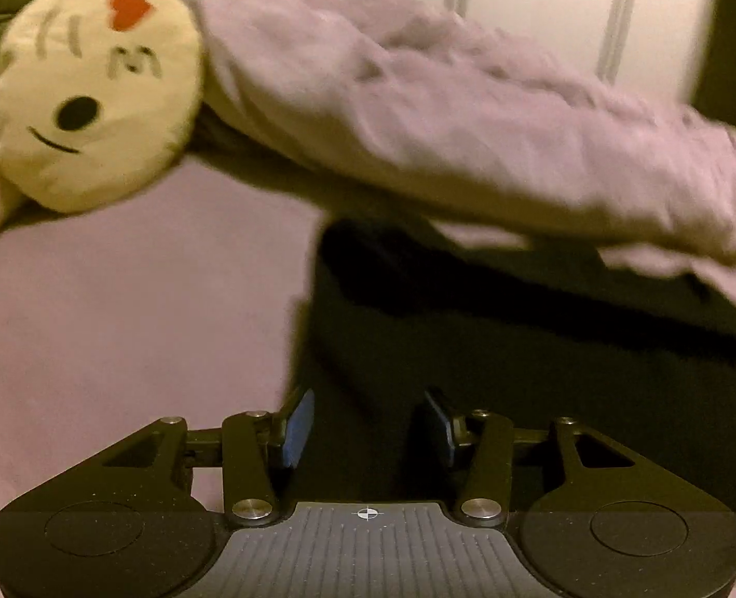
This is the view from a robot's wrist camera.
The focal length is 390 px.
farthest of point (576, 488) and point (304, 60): point (304, 60)
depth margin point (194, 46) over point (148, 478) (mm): 284
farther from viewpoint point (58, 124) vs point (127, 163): point (127, 163)
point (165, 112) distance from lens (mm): 345
